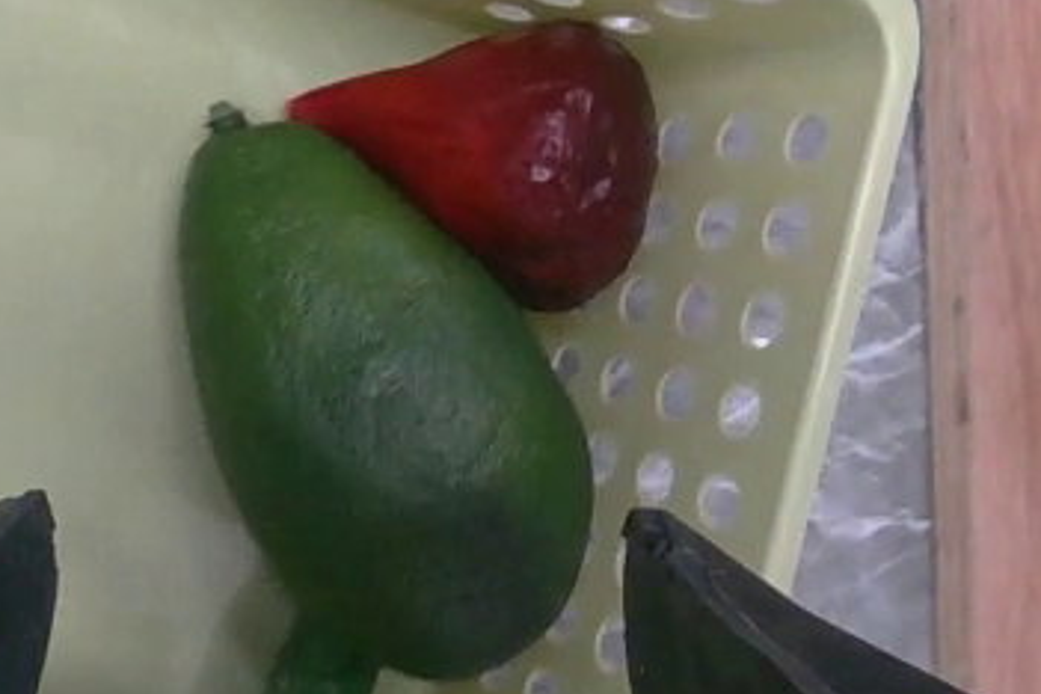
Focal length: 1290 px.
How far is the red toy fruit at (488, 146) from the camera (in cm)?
22.0
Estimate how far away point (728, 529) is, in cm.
20.4
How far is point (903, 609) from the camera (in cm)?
32.9
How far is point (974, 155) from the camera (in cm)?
30.1
